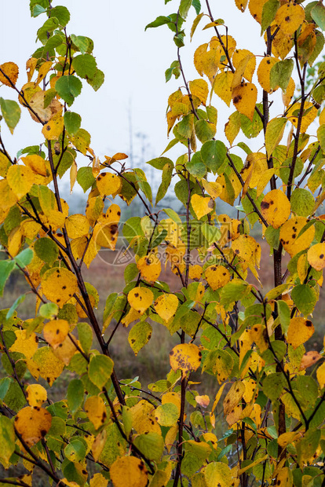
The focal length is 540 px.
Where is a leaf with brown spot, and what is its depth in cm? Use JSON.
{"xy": [33, 424], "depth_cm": 46.3}
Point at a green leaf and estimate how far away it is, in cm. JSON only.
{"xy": [165, 181], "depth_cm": 57.1}
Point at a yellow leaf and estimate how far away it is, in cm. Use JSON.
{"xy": [59, 285], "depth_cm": 48.4}
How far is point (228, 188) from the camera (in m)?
0.60
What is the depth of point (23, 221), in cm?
48.2
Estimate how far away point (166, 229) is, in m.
0.51
